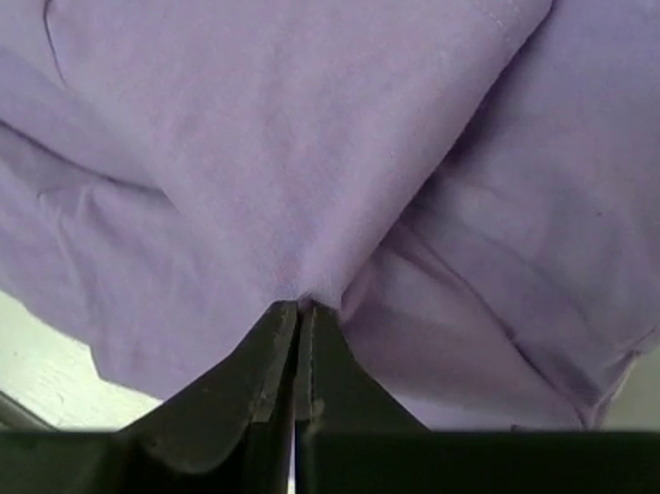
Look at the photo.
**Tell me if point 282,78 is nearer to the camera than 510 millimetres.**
Yes.

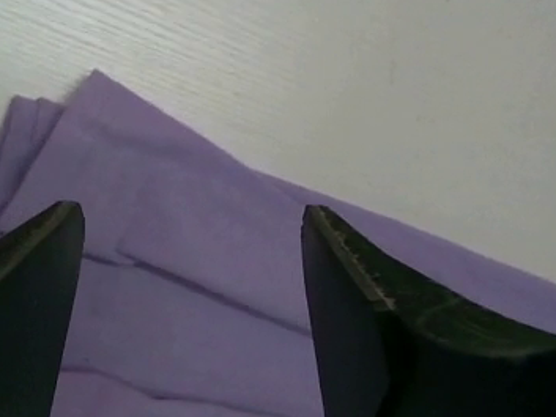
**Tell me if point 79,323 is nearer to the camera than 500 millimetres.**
Yes.

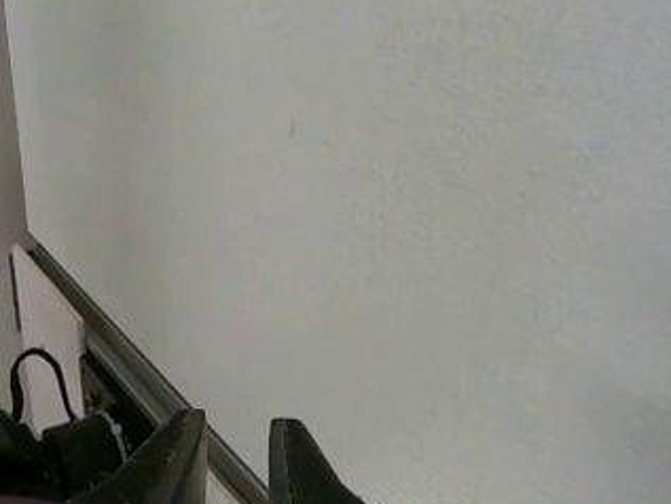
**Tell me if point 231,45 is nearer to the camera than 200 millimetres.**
No.

